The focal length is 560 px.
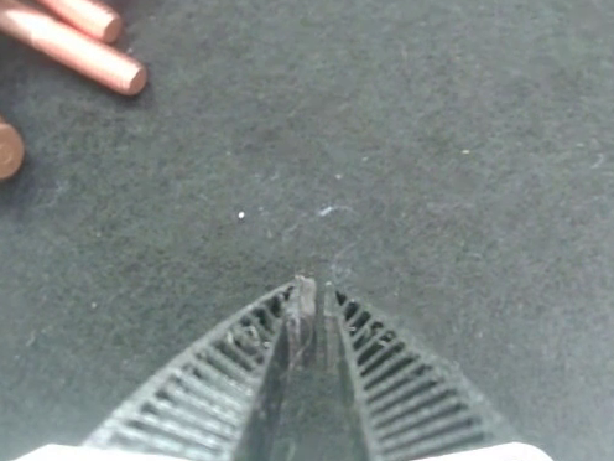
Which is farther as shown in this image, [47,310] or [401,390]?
[47,310]

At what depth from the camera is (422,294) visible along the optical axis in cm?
13.8

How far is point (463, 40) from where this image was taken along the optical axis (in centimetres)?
13.9

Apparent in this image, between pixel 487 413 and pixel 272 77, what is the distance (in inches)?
3.89

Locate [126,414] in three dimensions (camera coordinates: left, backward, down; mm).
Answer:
(27, -88, 28)

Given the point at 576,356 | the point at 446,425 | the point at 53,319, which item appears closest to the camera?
the point at 446,425

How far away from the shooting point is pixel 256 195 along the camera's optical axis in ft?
0.483

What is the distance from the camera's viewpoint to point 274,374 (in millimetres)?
104

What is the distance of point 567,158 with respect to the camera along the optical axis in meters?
0.132

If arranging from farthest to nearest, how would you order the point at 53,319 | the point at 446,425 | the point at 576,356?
the point at 53,319
the point at 576,356
the point at 446,425

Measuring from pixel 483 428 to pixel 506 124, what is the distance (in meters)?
0.079

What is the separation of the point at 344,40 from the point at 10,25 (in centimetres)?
8.9

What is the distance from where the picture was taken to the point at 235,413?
8.8 centimetres

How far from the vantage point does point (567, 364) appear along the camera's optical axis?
0.131 meters

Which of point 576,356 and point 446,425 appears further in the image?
point 576,356

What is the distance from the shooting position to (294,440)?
0.437 feet

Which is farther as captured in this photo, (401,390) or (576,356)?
(576,356)

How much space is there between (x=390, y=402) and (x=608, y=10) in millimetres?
109

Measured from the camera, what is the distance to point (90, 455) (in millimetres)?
78

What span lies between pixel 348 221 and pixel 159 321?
0.057 m

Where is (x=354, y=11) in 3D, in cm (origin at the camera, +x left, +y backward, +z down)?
(-1.2, -14.5, -5.7)

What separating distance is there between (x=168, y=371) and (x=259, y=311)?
2.5 centimetres

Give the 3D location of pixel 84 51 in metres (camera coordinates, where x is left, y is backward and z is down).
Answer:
(0.059, -0.150, -0.047)
